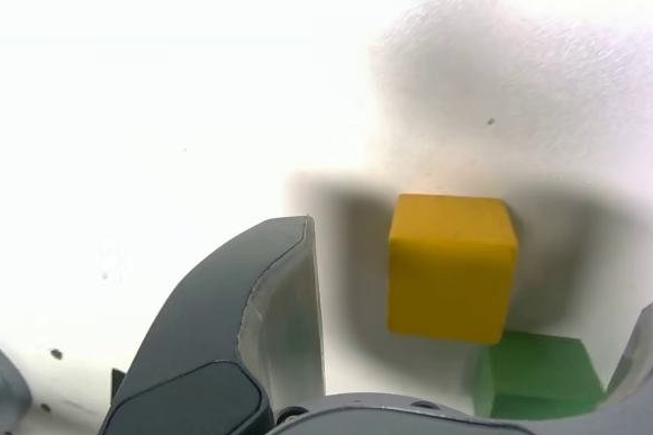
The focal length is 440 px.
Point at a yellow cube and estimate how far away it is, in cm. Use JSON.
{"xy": [453, 244], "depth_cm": 14.1}
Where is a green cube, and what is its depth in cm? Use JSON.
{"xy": [531, 375], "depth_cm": 17.2}
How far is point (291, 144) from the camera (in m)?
0.178
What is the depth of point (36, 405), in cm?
32.7
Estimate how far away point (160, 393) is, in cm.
7.1
